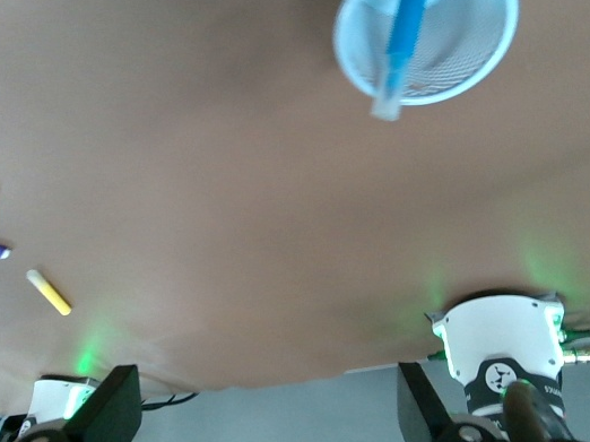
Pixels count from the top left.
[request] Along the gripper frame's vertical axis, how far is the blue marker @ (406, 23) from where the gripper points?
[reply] Up by 0.155 metres.
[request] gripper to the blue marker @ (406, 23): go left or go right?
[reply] Right.
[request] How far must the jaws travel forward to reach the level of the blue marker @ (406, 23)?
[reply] Approximately 0.101 metres.
